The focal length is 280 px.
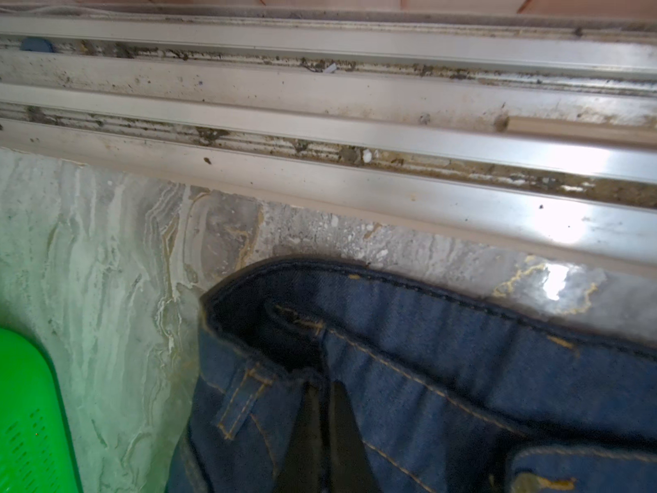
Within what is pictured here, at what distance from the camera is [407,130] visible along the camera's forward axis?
4.50 inches

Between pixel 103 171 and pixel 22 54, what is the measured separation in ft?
0.45

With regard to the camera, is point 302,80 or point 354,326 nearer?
point 354,326

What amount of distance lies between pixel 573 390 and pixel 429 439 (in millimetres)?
56

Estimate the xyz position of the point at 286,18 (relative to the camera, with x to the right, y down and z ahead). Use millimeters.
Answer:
(-22, -112, 142)

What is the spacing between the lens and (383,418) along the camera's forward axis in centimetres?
12.1

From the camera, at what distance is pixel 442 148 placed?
11.4 centimetres

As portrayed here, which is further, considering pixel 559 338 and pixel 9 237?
pixel 9 237

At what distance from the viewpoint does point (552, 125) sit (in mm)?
123

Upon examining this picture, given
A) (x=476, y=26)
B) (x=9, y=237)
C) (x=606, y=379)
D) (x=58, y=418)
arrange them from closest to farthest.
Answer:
(x=606, y=379) < (x=476, y=26) < (x=9, y=237) < (x=58, y=418)

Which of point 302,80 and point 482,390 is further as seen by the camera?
point 302,80

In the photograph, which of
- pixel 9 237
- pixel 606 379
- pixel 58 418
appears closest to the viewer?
pixel 606 379

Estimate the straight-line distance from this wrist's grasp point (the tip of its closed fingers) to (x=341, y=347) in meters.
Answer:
0.03

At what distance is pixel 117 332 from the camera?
159 mm

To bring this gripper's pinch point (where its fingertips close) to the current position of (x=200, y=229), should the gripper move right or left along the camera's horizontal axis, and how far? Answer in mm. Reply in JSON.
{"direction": "left", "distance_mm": 56}

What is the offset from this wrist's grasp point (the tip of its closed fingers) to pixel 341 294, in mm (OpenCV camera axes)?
(9, -30, 23)

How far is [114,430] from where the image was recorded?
0.19m

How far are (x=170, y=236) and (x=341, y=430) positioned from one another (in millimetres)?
111

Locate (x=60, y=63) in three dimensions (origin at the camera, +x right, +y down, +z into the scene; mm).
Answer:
(-173, -111, 170)

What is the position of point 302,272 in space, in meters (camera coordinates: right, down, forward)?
(-0.012, 0.010, 0.120)

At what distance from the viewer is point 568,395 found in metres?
0.11

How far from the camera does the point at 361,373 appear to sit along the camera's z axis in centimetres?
11.9

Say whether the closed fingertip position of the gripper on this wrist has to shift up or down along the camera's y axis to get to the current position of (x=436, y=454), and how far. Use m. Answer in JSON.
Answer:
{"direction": "down", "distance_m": 0.033}

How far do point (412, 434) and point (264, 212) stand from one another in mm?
109

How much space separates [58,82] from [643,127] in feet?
1.04

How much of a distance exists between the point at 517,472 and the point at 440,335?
0.06 metres

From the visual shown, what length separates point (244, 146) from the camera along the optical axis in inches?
5.43
